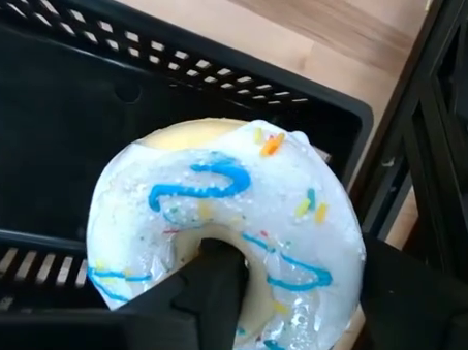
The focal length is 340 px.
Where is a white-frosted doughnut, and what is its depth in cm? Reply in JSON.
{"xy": [226, 237], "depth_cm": 8.5}
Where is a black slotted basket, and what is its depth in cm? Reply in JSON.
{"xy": [31, 114], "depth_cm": 12.7}
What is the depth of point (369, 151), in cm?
17.7
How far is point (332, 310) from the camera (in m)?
0.085
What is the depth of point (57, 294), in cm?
13.9
